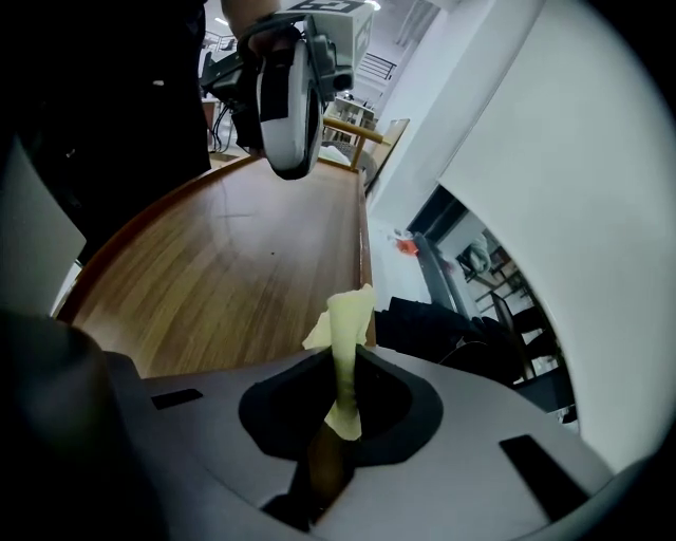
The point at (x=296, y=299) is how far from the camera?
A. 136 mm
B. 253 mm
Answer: A. 136 mm
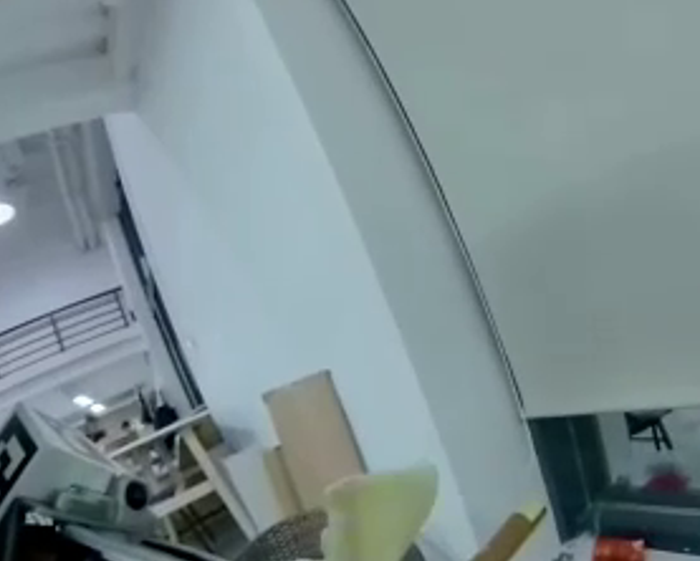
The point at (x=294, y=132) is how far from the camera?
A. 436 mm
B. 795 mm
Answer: B. 795 mm
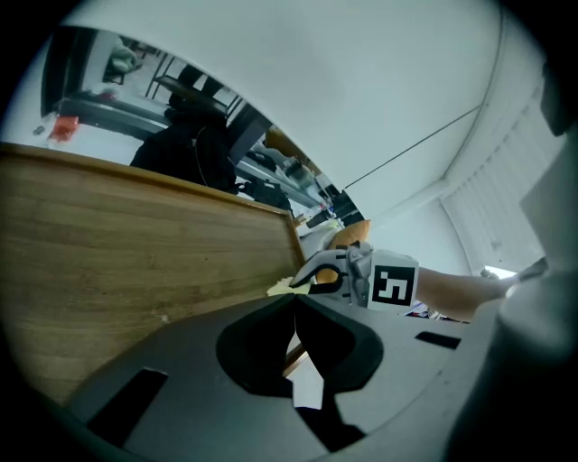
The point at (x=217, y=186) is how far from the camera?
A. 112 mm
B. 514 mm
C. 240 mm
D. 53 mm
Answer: B. 514 mm
